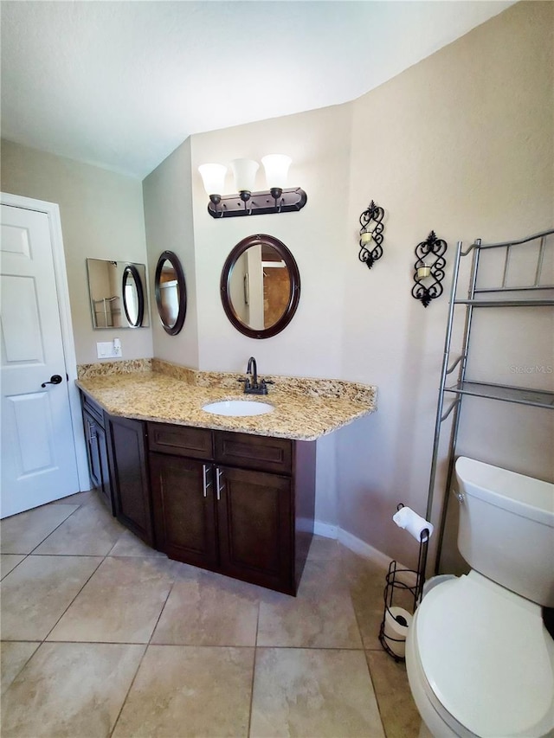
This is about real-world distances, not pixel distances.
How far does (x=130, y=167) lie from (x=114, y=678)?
2968mm

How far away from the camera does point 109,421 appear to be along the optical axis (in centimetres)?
176

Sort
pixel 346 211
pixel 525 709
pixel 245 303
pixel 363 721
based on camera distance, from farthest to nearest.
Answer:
1. pixel 245 303
2. pixel 346 211
3. pixel 363 721
4. pixel 525 709

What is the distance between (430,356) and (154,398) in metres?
1.51

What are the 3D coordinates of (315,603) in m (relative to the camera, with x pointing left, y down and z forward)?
(-0.19, 1.15, 1.43)

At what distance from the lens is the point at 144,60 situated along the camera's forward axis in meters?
1.28

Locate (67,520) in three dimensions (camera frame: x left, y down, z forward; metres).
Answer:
(1.46, 1.05, 2.03)

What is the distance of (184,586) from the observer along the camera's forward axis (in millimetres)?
1525

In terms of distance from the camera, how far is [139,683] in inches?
44.0

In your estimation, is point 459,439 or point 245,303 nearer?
point 459,439

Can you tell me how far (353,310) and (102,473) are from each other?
200 centimetres

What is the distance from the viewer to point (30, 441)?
210 cm

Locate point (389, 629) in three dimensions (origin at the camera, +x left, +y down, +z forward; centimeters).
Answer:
(-48, 110, 123)

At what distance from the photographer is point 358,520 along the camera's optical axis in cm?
172

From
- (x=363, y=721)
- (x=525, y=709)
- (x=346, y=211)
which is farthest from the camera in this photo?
(x=346, y=211)

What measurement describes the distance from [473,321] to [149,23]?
172 cm

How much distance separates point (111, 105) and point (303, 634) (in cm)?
277

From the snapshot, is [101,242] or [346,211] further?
[101,242]

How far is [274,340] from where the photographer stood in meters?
1.82

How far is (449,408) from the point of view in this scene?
4.17 ft

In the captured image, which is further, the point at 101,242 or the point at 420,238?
the point at 101,242

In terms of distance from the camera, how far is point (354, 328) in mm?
1596

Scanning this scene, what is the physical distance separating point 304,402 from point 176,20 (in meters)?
1.69
